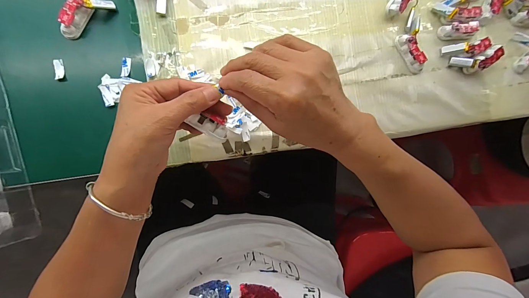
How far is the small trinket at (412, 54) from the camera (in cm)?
38.0
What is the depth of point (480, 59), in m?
0.377
